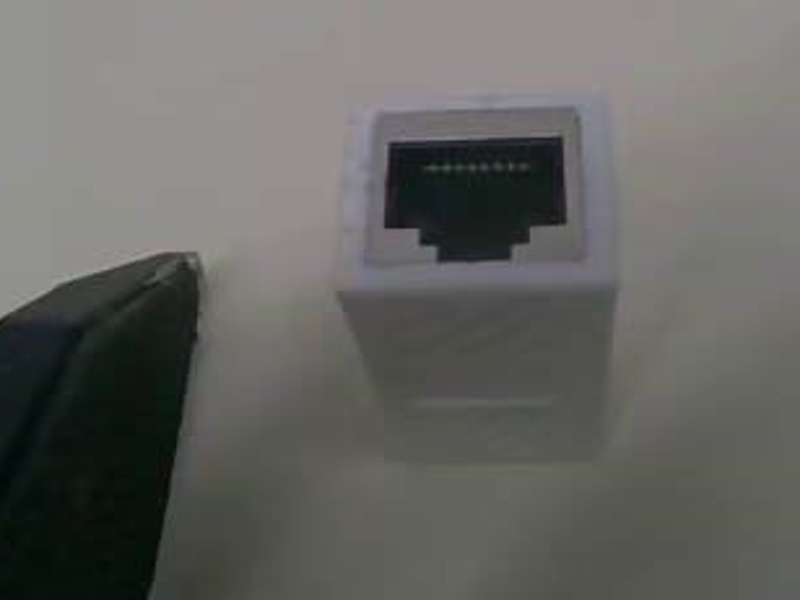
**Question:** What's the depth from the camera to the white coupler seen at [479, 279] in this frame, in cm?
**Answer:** about 7.7 centimetres

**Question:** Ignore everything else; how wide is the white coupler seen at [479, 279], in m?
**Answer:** about 0.020 metres

